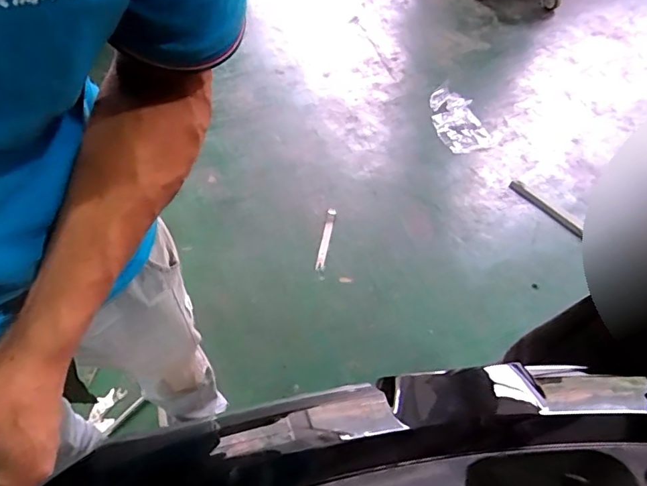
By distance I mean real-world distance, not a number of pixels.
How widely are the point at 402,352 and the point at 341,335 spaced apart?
166 millimetres

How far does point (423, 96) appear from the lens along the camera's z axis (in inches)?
71.04

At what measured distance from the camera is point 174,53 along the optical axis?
0.31 metres

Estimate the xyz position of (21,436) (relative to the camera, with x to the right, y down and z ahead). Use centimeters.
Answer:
(-19.1, 12.2, 31.4)

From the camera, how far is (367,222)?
1524 millimetres

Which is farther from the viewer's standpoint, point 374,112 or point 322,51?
point 322,51

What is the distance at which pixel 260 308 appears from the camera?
4.486ft

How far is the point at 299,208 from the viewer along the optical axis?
156.9cm

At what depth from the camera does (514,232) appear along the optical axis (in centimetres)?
147.6

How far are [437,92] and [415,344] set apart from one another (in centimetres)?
96.2

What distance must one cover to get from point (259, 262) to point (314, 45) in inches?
44.57

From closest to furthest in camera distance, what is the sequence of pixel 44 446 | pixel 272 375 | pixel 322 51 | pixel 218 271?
pixel 44 446 → pixel 272 375 → pixel 218 271 → pixel 322 51

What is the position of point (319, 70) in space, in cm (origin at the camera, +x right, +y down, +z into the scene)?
(-1.6, -67.0, 192.8)

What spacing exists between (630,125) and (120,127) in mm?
1698

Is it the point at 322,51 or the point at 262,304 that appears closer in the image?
the point at 262,304

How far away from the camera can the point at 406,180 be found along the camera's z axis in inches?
64.08

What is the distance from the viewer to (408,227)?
1540 millimetres

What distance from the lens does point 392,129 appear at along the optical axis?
1722mm

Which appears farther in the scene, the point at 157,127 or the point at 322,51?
the point at 322,51

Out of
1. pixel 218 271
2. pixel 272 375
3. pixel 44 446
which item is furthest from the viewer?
pixel 218 271

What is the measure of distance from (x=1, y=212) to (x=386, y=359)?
1053 mm

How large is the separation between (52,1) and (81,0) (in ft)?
0.05

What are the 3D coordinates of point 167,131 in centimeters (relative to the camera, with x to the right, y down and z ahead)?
(-11.5, -8.2, 36.4)
